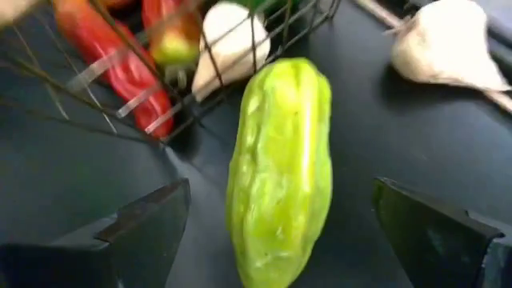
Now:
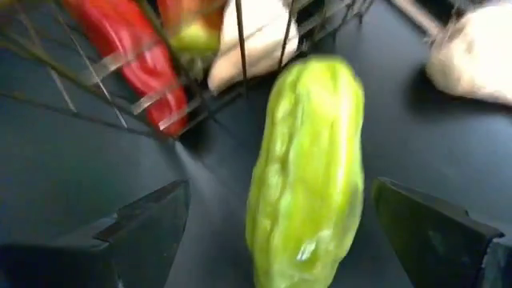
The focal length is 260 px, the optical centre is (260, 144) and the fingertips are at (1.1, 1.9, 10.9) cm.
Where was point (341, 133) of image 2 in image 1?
[304, 122]
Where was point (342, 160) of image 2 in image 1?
[306, 147]
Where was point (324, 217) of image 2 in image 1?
[292, 200]
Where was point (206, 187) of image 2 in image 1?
[197, 187]
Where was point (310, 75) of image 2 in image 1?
[275, 73]
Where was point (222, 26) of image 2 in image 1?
[200, 37]
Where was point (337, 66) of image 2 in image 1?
[300, 64]
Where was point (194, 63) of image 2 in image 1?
[178, 74]
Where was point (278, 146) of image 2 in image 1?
[248, 139]
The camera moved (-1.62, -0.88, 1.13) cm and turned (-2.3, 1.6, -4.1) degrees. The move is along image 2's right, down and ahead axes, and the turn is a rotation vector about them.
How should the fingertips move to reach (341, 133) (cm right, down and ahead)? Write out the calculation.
Same point in image 1: (304, 122)
Lens distortion: small
With the camera's turn undone = (304, 122) rotated by (2.3, -1.6, 4.1) degrees = (299, 115)
Disparity in x = 299 - 341 = -42 px
Pixels from centre = 299 - 260 = 39 px
Depth = (focal length * move right - pixels from centre * move ahead) / disparity = (260 * (-1.62) - 39 * 1.13) / (-42) = (-421.2 - 44.07) / (-42) = -465.27 / (-42) = 11.1 cm
Right of the camera = (x - centre x) * depth / focal length = (341 - 260) * 11.1 / 260 = 3.5 cm
Down from the camera = (y - centre y) * depth / focal length = (133 - 144) * 11.1 / 260 = -0.5 cm
Offset = (right, down, depth) - fingertips = (3.5, -0.5, 11.1) - (1.1, 1.9, 10.9) = (2.4, -2.4, 0.2) cm
Between the fingers? no
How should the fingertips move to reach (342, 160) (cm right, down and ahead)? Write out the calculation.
Same point in image 1: (306, 147)
Lens distortion: small
With the camera's turn undone = (306, 147) rotated by (2.3, -1.6, 4.1) degrees = (299, 140)
Disparity in x = 299 - 342 = -43 px
Pixels from centre = 299 - 260 = 39 px
Depth = (focal length * move right - pixels from centre * move ahead) / disparity = (260 * (-1.62) - 39 * 1.13) / (-43) = (-421.2 - 44.07) / (-43) = -465.27 / (-43) = 10.8 cm
Right of the camera = (x - centre x) * depth / focal length = (342 - 260) * 10.8 / 260 = 3.4 cm
Down from the camera = (y - centre y) * depth / focal length = (160 - 144) * 10.8 / 260 = 0.7 cm
Offset = (right, down, depth) - fingertips = (3.4, 0.7, 10.8) - (1.1, 1.9, 10.9) = (2.3, -1.2, -0.1) cm
Between the fingers? maybe
